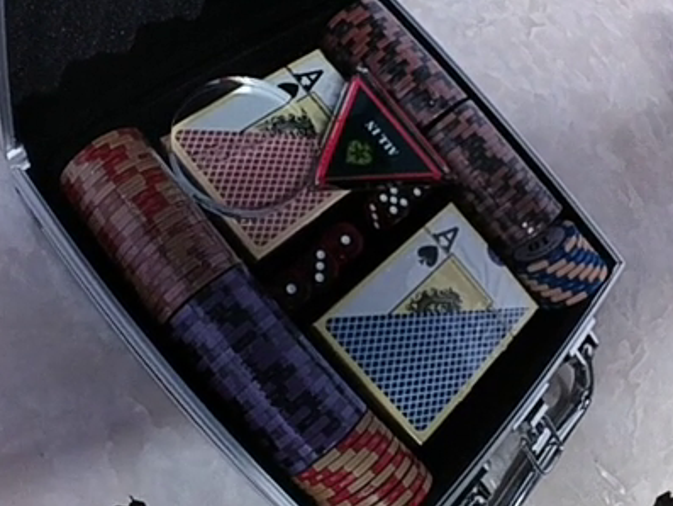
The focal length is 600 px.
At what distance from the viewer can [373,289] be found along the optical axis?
0.24 m

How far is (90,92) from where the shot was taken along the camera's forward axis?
8.31 inches

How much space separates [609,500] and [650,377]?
0.258 ft

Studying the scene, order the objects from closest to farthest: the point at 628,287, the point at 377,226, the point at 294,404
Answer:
the point at 294,404
the point at 377,226
the point at 628,287

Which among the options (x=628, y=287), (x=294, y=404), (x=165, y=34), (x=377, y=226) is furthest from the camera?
(x=628, y=287)

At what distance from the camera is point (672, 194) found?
1.215ft

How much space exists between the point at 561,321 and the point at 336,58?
0.16 meters

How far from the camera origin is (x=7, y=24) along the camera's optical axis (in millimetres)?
120

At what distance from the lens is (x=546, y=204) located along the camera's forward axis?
0.26 meters

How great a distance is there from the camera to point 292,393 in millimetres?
198

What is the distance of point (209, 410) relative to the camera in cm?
20.6

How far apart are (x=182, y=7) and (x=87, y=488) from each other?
191mm

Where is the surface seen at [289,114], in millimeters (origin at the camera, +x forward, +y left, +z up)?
(250, 21, 58)

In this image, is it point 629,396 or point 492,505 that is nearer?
point 492,505

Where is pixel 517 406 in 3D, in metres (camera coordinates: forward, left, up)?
(0.237, -0.075, -0.065)

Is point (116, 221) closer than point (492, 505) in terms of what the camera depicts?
Yes

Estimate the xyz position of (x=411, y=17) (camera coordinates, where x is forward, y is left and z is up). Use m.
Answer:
(0.293, -0.037, 0.122)

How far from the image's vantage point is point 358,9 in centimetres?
26.8

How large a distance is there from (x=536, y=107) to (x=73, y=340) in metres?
0.29

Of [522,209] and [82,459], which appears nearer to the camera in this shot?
[82,459]

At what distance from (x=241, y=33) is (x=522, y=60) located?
0.20m

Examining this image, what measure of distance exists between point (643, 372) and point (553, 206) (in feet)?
0.41

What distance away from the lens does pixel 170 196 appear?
0.684 ft
